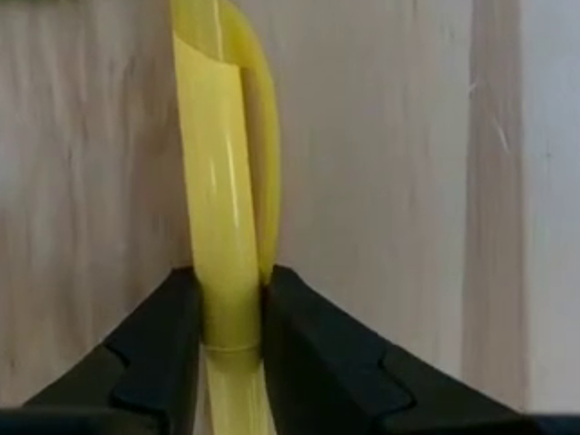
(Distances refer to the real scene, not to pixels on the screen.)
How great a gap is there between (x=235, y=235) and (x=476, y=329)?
0.041 meters

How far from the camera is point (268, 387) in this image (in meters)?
0.097

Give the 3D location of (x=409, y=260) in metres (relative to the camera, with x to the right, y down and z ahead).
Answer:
(0.017, 0.007, 0.094)

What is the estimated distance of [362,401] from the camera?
0.065m

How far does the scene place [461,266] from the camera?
96 mm

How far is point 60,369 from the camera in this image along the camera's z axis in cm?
8.7

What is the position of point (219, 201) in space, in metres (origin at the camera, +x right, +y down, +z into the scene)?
(-0.011, -0.002, 0.088)

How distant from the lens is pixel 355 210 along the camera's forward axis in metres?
0.091

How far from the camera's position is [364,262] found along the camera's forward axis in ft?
0.305

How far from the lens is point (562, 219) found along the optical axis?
9.8cm

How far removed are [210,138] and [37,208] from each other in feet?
0.092

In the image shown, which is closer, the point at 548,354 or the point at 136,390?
the point at 136,390

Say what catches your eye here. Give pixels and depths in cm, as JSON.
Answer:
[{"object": "yellow pen", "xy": [224, 105], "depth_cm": 8.5}]

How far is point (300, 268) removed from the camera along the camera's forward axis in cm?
9.3

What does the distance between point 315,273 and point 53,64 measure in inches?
1.98

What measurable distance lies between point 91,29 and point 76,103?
0.035ft

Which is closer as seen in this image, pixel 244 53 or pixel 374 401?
pixel 374 401
